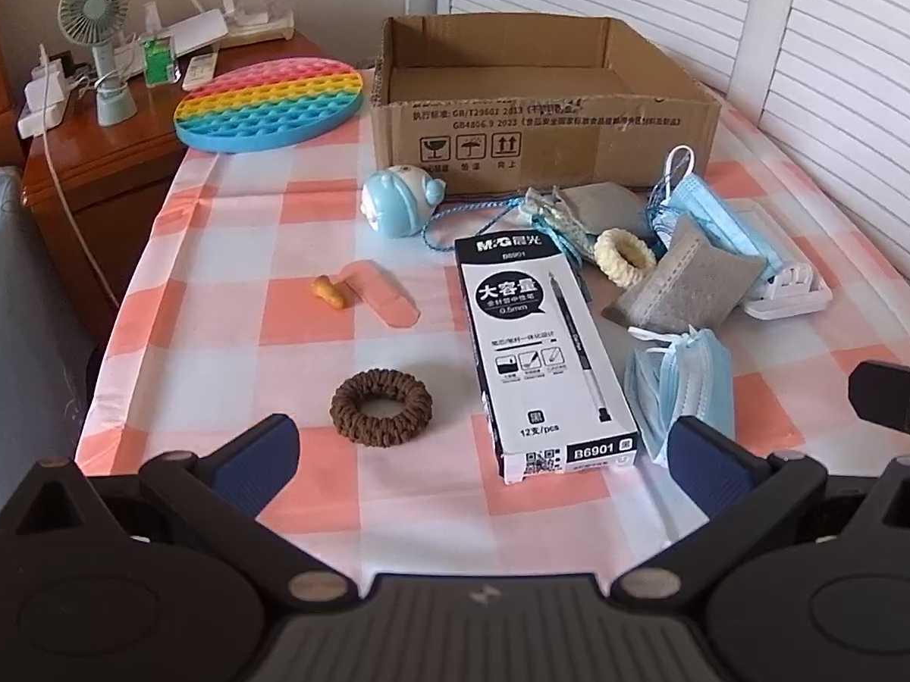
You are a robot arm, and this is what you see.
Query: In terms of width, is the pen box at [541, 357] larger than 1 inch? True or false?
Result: True
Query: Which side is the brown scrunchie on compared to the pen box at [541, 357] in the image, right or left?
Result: Left
